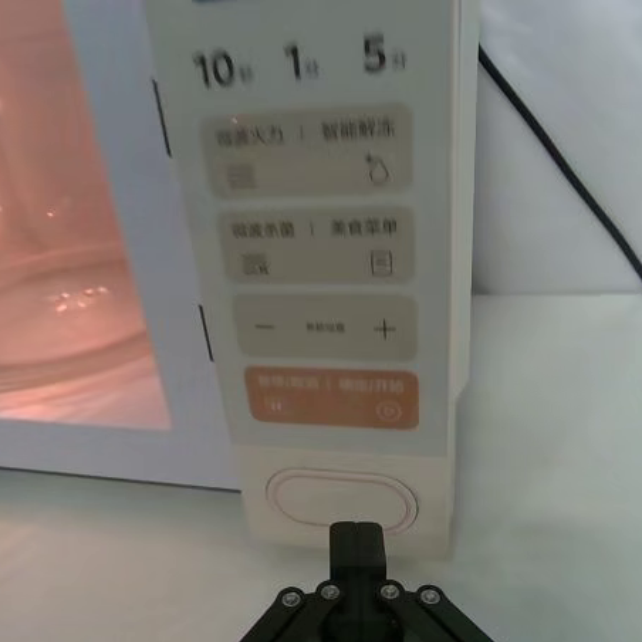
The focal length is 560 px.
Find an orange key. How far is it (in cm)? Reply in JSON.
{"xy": [333, 396], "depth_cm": 18.8}
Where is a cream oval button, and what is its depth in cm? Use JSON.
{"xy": [341, 500], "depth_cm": 21.0}
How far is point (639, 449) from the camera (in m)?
0.29
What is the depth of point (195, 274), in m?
0.18
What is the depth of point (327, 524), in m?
0.22
